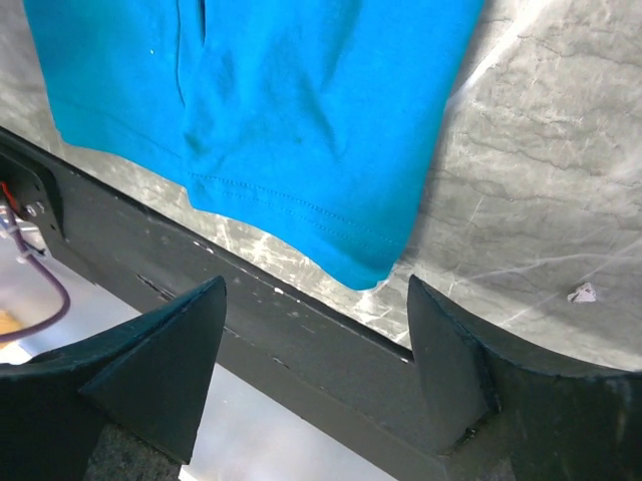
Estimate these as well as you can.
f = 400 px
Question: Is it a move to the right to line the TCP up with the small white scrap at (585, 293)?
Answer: yes

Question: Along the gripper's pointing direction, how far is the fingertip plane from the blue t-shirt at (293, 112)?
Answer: approx. 52 mm

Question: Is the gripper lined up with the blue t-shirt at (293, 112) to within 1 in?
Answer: no

